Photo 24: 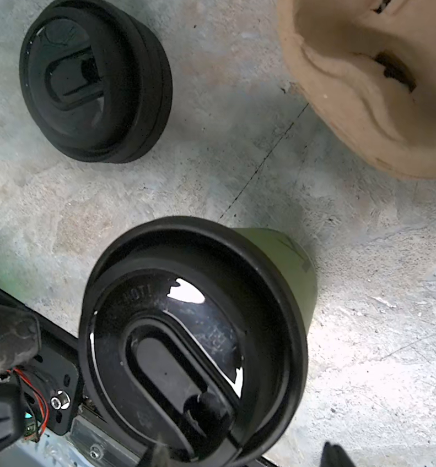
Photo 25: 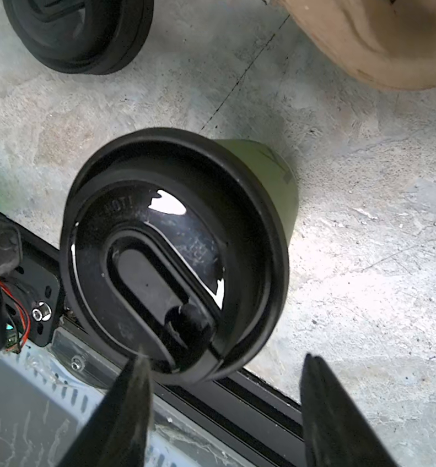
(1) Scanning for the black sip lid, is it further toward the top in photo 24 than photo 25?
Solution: no
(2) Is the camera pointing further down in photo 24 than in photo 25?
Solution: no
